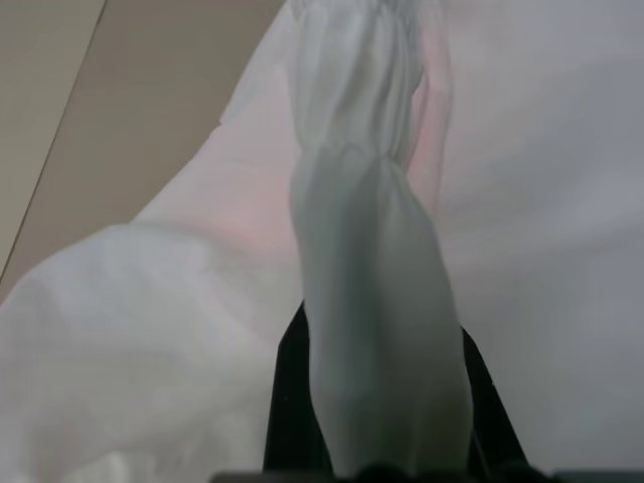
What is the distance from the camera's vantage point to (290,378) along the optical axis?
0.223 feet

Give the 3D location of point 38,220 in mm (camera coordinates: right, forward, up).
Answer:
(-160, 223, 12)

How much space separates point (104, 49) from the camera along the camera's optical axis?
0.980 feet

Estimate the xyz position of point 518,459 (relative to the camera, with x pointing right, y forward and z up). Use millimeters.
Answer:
(31, 61, -34)

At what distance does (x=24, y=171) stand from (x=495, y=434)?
0.295 metres

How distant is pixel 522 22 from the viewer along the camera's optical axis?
189mm

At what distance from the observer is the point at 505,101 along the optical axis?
0.176m

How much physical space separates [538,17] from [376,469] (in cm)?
21.6

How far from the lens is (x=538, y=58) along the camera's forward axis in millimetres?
180

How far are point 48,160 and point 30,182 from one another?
0.69 inches

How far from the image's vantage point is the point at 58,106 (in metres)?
0.276

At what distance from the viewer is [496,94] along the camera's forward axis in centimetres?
17.9

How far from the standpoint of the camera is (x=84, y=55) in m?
0.302

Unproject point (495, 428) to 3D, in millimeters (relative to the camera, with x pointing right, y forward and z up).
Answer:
(29, 65, -31)

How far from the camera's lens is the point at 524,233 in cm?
15.0
